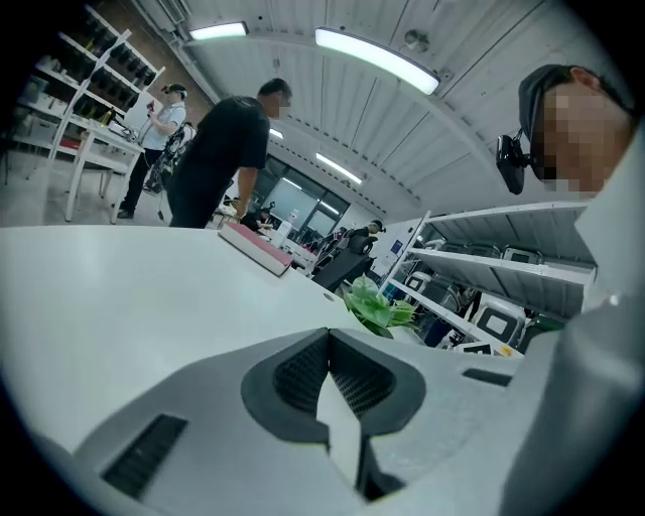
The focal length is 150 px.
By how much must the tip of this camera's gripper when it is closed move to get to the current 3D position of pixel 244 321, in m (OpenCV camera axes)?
(-0.139, 0.057, 0.111)

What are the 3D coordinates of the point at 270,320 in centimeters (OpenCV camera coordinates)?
(-10.2, 12.6, 26.7)

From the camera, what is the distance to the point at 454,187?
75.02 inches

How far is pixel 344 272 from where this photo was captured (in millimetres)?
968

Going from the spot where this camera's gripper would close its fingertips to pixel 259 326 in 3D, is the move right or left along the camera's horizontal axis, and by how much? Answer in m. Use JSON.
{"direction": "left", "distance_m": 0.119}

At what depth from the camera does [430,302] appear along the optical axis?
0.934m

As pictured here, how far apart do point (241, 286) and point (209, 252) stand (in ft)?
0.439

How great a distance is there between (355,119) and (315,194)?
261.8 centimetres

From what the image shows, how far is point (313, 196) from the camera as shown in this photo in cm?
441.5

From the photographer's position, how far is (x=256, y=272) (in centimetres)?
41.3

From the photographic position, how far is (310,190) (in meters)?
4.400

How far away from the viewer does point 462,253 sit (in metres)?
1.036

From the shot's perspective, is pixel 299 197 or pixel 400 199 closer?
pixel 400 199

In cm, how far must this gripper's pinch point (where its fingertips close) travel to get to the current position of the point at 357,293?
18.9

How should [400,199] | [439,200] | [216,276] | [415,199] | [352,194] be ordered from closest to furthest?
[216,276]
[439,200]
[415,199]
[400,199]
[352,194]

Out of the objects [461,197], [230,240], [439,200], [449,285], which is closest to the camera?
[230,240]

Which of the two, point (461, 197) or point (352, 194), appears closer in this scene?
point (461, 197)

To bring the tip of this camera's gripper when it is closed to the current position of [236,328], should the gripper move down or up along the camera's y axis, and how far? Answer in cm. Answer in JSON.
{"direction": "down", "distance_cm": 5.8}

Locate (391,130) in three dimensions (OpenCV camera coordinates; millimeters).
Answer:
(977, -1808, 1738)

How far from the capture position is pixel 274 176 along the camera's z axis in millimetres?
4359

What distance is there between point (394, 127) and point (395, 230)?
3.498 meters

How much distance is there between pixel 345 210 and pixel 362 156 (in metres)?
1.834

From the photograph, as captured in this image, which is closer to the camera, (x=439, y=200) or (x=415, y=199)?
(x=439, y=200)

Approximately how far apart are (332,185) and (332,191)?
0.606 ft

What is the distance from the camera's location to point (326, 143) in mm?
2751

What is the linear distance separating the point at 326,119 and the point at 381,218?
311.8cm

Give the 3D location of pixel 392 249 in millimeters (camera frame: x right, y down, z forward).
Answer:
(2260, -173, 4778)
